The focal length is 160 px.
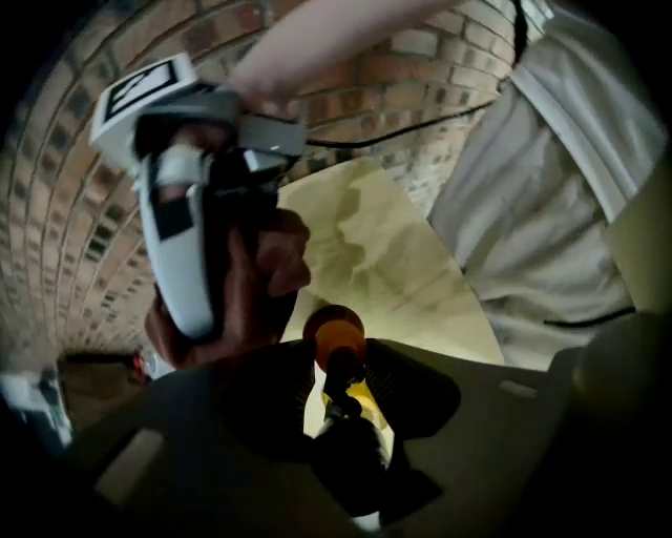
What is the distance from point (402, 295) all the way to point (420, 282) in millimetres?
39

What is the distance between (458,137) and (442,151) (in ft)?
0.294

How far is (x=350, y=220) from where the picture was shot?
0.293 meters

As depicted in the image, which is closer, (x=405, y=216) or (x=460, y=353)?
(x=460, y=353)

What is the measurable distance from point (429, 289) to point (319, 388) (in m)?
0.238

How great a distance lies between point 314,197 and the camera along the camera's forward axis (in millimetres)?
321

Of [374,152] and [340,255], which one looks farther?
[374,152]

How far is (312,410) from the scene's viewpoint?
0.655 ft

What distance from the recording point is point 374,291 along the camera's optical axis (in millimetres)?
248

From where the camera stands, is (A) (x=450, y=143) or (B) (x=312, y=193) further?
(A) (x=450, y=143)

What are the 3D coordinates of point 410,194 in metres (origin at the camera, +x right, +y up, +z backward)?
(0.313, 0.306, -0.623)

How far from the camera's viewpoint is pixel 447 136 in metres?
0.376

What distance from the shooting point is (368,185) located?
31.8 cm

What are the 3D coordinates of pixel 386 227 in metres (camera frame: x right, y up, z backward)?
(0.090, 0.069, -0.281)

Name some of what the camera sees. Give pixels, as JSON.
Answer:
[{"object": "bottle", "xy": [334, 334]}]

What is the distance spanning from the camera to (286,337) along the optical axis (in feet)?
0.786

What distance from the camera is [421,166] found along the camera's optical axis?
1.565 feet

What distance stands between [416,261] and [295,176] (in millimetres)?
317
